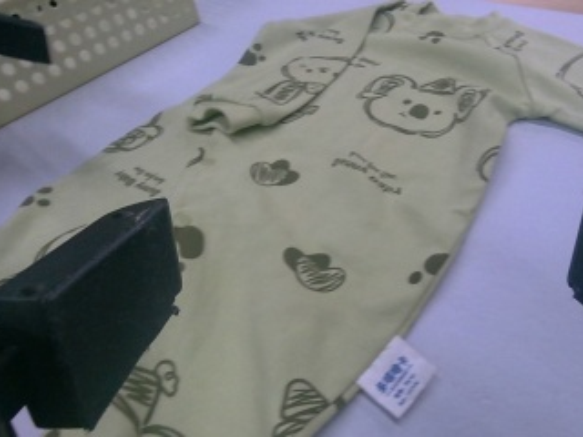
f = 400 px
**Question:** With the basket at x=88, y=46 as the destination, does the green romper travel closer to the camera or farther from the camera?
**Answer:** farther

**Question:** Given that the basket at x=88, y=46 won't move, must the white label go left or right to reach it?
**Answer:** left

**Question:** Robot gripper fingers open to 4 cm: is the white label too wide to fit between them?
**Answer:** no

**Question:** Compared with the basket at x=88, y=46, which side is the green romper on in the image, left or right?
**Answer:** right

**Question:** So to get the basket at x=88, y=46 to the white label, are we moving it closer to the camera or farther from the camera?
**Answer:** closer

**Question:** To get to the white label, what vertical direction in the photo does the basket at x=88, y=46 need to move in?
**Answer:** down

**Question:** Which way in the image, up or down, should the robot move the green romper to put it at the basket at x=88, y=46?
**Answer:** up

